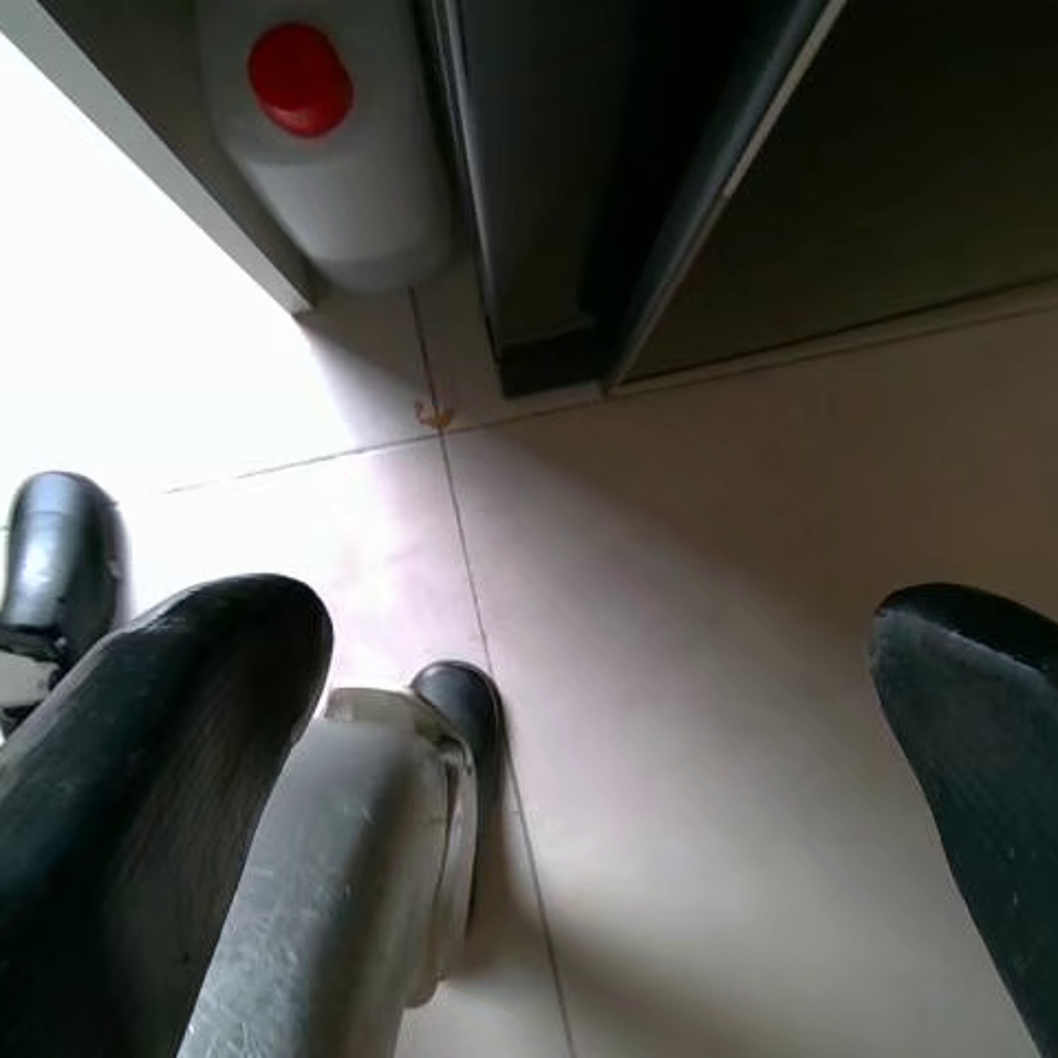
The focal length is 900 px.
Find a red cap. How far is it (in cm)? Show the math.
Position in the image: (303, 87)
Edge pixels: (258, 103), (338, 59)
Span in the image = √((338 - 258)² + (103 - 59)²) = 91 px
True span ≈ 4.2 cm
Depth = focal length · true span / span in the image = 900 · 4.2 / 91 = 41.5 cm
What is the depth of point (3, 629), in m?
0.527
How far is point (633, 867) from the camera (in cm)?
62.2
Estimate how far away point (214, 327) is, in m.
0.637
